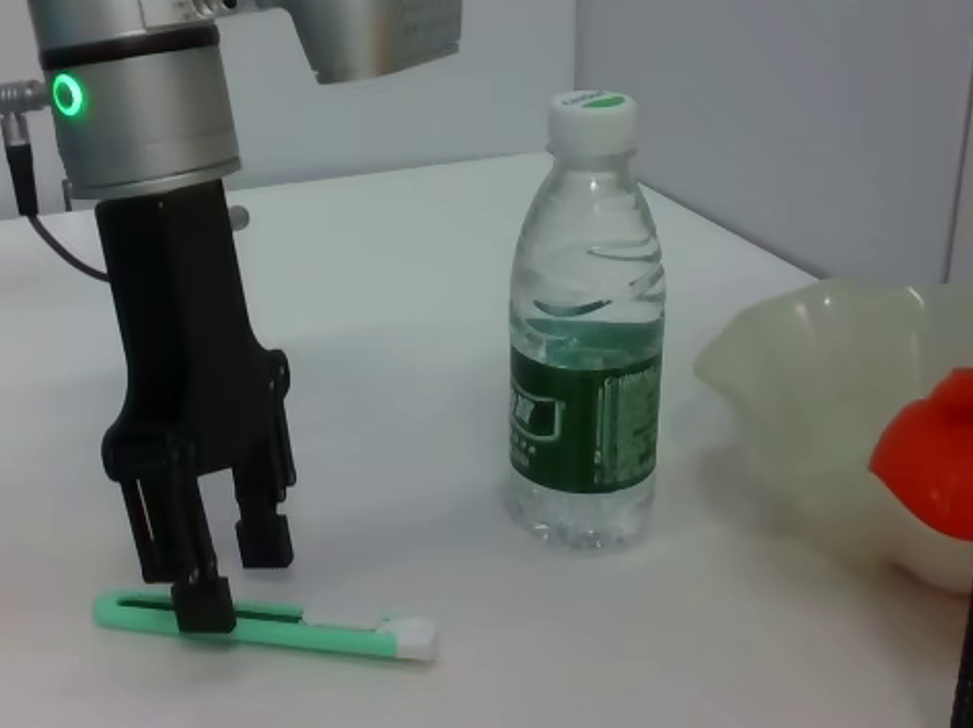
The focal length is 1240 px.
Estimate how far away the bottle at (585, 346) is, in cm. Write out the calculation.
Actual span ≈ 18.0 cm
Edges: (578, 546), (595, 91)
Span in the image = √((595 − 578)² + (546 − 91)²) = 455 px
Distance = focal length × actual span ÷ span in the image = 1240 × 18.0 ÷ 455 = 49.1 cm
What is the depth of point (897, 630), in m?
0.455
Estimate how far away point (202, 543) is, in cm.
40.6
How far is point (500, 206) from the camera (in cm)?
90.7
